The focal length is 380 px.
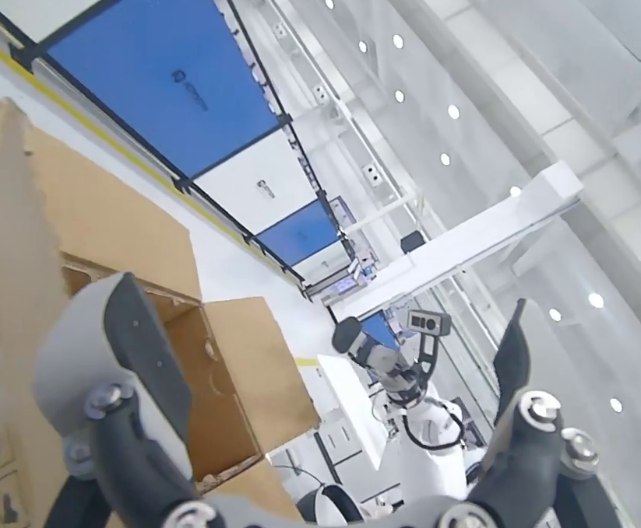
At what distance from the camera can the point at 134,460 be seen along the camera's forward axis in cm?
6.7

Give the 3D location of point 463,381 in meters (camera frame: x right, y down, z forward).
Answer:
(2.569, 2.120, 6.508)

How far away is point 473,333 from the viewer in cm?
664.0

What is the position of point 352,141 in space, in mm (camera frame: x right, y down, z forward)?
(601, -2285, 7009)

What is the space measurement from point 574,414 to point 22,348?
0.281 meters

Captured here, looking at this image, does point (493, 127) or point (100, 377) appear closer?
point (100, 377)

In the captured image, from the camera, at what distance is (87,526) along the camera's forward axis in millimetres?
74

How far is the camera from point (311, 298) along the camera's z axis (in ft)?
20.322

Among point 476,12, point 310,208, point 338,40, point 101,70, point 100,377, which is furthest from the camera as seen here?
point 338,40

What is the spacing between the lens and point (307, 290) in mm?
5986

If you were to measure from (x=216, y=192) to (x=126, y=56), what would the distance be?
4.760ft

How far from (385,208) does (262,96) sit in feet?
13.829

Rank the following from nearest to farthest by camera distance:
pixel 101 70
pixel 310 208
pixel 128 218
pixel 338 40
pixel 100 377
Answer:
pixel 100 377 → pixel 128 218 → pixel 101 70 → pixel 310 208 → pixel 338 40

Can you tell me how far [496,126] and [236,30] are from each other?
4.550 meters

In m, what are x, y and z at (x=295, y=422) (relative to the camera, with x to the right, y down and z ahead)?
(-0.037, 0.240, 0.548)

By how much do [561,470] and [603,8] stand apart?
5715 mm

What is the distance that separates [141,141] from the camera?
9.023 feet

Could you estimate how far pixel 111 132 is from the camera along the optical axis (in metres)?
2.585

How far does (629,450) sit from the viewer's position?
5270mm

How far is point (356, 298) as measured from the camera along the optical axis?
626.4 centimetres

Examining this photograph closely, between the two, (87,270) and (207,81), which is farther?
(207,81)

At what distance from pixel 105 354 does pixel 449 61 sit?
6.812 meters

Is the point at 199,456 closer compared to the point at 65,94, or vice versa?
the point at 199,456
